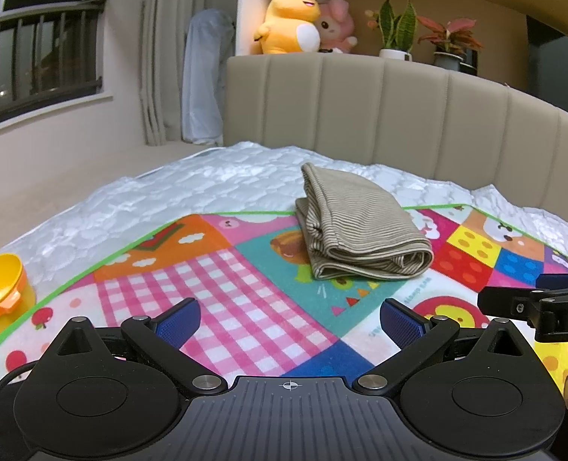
The camera depth at the spot at [172, 177] is 62.6 centimeters.
The spot at [131, 310] sits 23.6 centimeters from the camera.
From the viewpoint of this photo, the spot at [248, 56] is 83.6 centimeters away.
